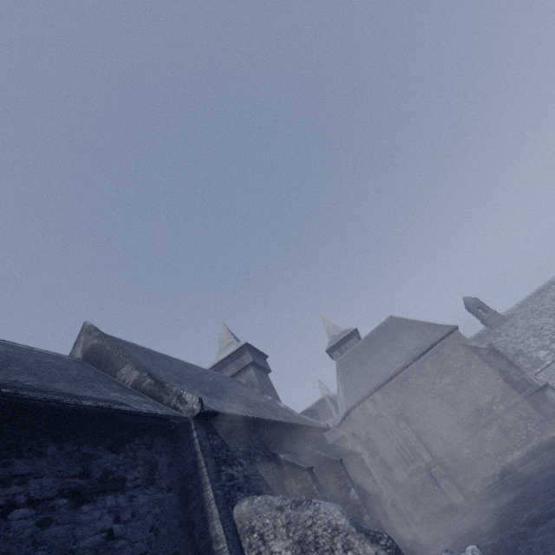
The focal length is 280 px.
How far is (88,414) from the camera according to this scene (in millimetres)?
5992

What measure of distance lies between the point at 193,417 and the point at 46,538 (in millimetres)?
3808

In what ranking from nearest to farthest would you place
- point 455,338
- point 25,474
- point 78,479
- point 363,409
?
1. point 25,474
2. point 78,479
3. point 455,338
4. point 363,409

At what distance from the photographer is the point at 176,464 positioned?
7.19 m

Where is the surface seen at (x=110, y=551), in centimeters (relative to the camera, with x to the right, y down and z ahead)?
(-284, 467, 472)

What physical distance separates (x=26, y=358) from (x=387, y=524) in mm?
18300

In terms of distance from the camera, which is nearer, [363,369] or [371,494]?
[371,494]

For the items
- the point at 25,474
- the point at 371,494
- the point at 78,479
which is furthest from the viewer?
the point at 371,494

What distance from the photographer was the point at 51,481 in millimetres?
4660

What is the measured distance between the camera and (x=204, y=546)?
617 cm

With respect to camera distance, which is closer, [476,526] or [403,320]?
[476,526]

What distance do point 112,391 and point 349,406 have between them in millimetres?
18578

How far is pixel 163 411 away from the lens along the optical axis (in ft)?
24.0

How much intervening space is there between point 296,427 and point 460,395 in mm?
12007

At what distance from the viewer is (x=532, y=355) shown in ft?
88.0

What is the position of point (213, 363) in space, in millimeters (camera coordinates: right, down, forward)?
(-5294, 7166, 23047)

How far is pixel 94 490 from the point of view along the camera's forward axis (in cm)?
512

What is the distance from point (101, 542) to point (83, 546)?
309mm

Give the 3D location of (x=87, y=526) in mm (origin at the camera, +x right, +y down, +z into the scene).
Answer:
(-3205, 4197, 4672)

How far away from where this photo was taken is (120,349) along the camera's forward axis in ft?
34.0

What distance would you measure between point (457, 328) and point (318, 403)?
55.6ft

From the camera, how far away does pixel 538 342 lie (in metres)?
27.5

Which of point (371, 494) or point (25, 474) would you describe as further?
point (371, 494)
